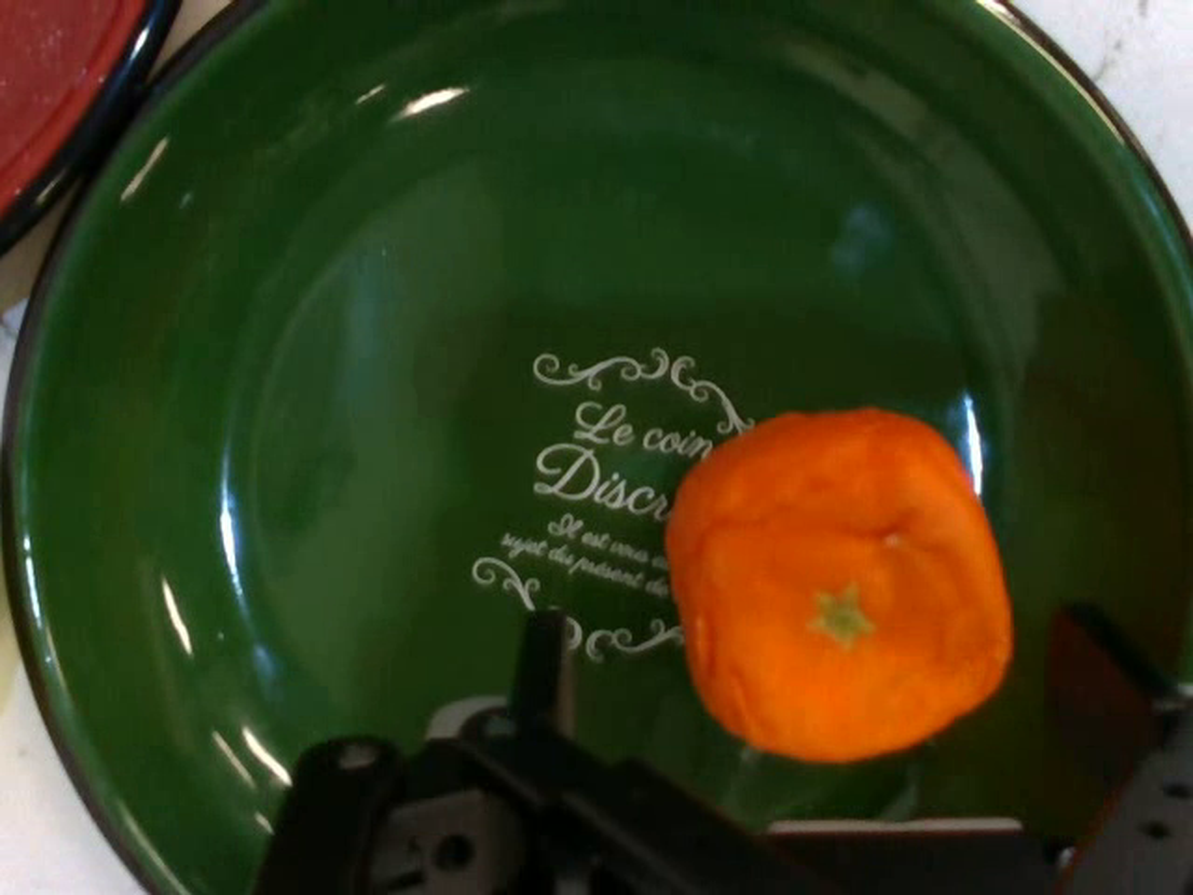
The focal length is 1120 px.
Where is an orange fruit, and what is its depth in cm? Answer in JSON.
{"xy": [839, 584], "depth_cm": 18.6}
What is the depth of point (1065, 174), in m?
0.206
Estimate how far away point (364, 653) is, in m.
0.239
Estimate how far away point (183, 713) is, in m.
0.235
